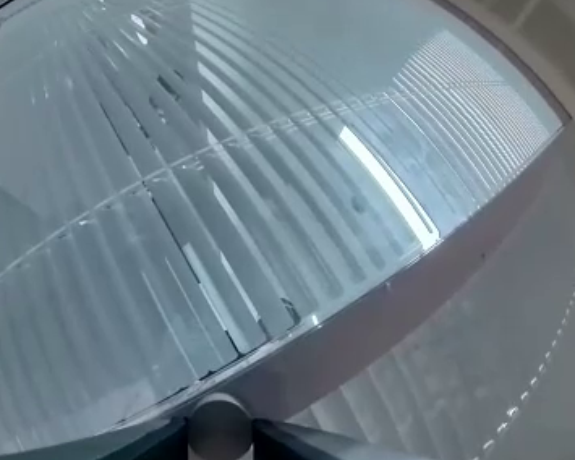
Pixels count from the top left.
Query: does the small round grey knob at [219, 430] exceed 0.03 m in distance from the camera
Reply YES or NO.
Result: YES.
Query: does pixel [102, 287] exceed 0.06 m in distance from the camera
Reply YES or NO.
Result: YES.
Query: does pixel [391, 290] exceed 0.3 m in distance from the camera
Reply YES or NO.
Result: NO.
Query: does pixel [420, 287] exceed 0.24 m in distance from the camera
Reply YES or NO.
Result: NO.
Query: does pixel [209, 441] exceed 0.13 m in distance from the camera
Reply YES or NO.
Result: NO.
